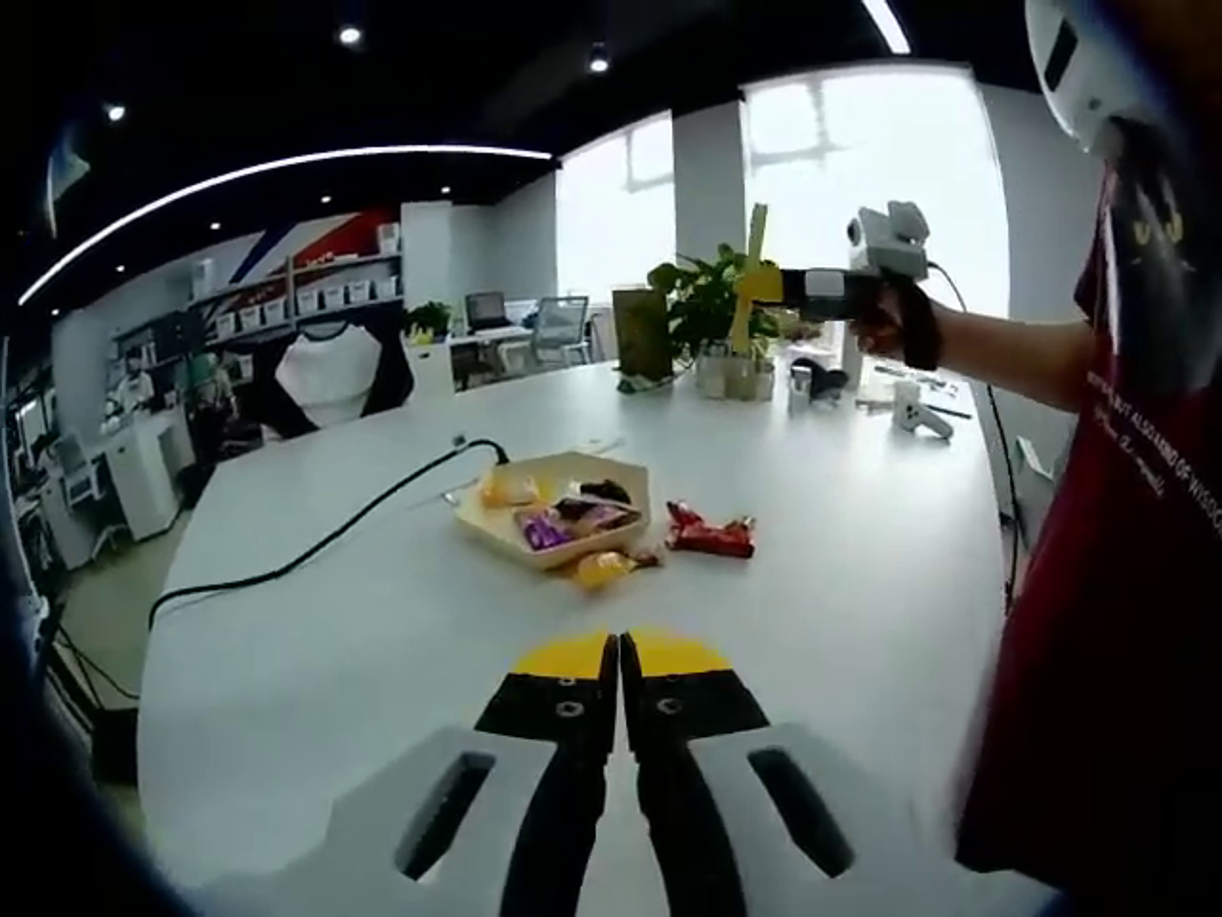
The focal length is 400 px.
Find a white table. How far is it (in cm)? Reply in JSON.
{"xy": [344, 650], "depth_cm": 23.1}
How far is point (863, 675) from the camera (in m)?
0.213
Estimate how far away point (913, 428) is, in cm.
69.8
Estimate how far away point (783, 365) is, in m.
1.316
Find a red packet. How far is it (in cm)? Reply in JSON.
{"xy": [709, 533], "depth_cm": 37.2}
